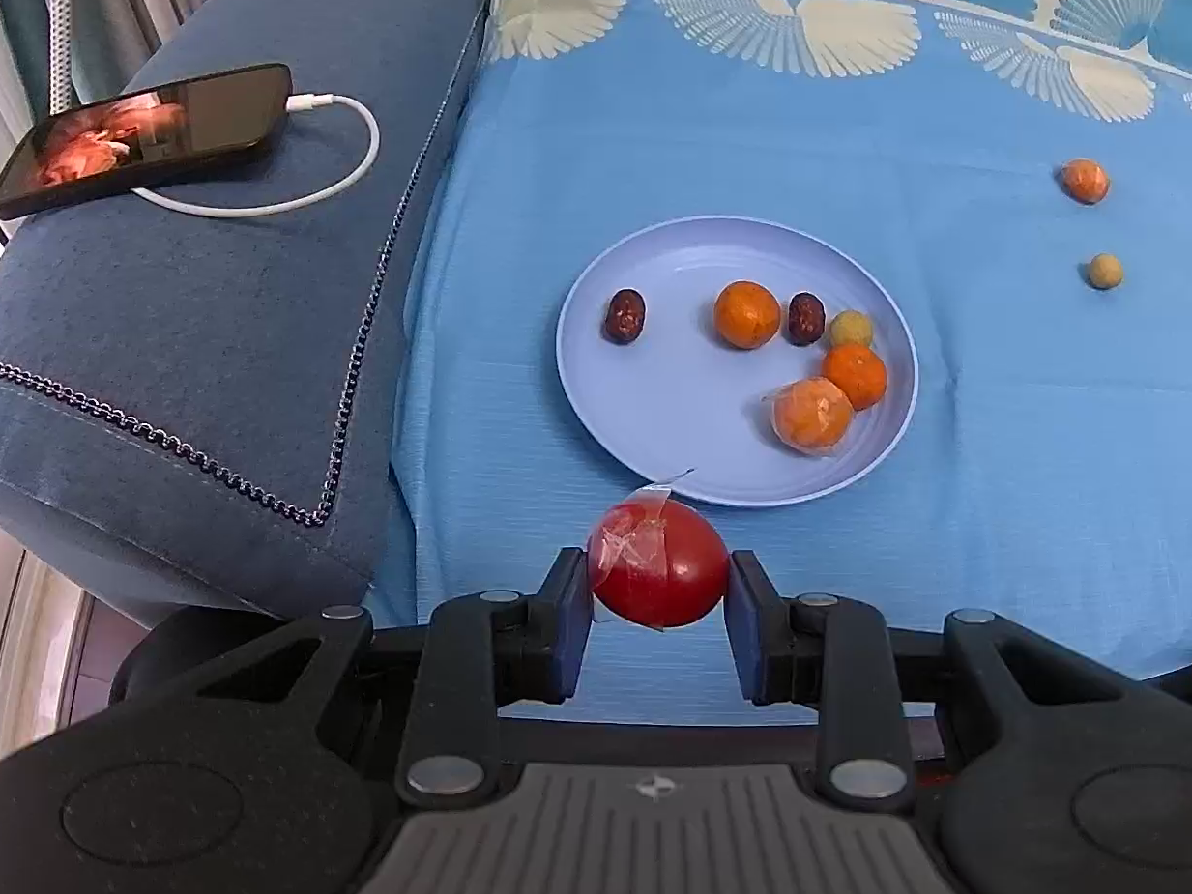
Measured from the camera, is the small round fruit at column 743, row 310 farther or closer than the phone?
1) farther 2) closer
1
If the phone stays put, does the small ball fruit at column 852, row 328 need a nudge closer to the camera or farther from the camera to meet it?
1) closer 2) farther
1
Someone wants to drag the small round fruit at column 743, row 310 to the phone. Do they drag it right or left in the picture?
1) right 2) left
2
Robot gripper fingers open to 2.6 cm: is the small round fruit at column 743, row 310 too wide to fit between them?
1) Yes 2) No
1
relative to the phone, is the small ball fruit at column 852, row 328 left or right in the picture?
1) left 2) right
2
